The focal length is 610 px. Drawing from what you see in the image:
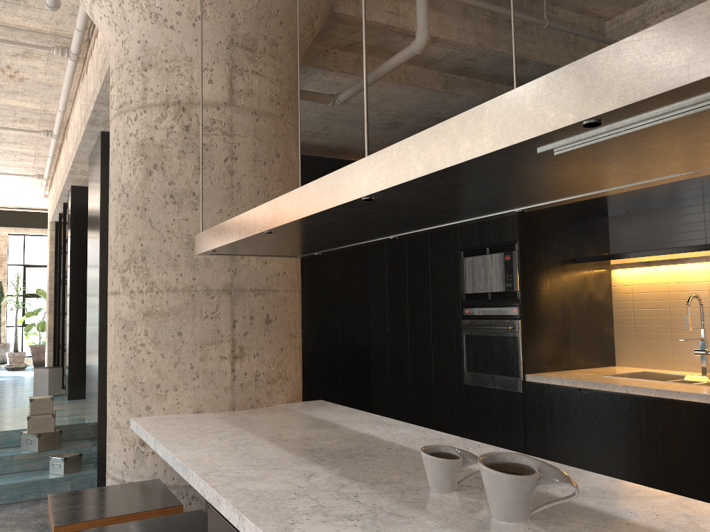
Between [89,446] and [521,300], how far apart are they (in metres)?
3.87

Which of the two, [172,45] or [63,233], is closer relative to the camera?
[172,45]

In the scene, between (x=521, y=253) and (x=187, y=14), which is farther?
(x=521, y=253)

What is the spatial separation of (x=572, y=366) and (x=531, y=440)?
71cm

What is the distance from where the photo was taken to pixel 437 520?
4.64 feet

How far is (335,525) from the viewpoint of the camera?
139cm

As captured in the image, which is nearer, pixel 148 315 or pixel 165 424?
pixel 165 424

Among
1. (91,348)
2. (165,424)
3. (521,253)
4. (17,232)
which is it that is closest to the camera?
(165,424)

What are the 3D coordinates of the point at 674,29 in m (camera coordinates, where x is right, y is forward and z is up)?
(0.40, 0.76, 0.29)

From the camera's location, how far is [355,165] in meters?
1.47

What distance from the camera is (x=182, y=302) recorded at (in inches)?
120

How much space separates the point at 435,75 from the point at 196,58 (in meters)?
2.29

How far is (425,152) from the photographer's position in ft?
4.00

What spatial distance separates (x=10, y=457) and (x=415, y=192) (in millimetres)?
5031

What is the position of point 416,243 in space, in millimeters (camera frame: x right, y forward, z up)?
(567, 5683, 208)

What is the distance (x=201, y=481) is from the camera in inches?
71.1

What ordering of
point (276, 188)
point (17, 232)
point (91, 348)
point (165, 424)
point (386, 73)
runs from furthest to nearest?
1. point (17, 232)
2. point (91, 348)
3. point (386, 73)
4. point (276, 188)
5. point (165, 424)

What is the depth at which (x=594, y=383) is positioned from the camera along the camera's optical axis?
395cm

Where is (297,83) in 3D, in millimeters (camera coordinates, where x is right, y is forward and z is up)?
(-343, 3639, 1081)

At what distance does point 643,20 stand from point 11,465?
622cm

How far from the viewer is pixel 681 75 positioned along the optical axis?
2.47 ft

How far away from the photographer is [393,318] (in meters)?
6.00

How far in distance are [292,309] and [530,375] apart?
78.7 inches
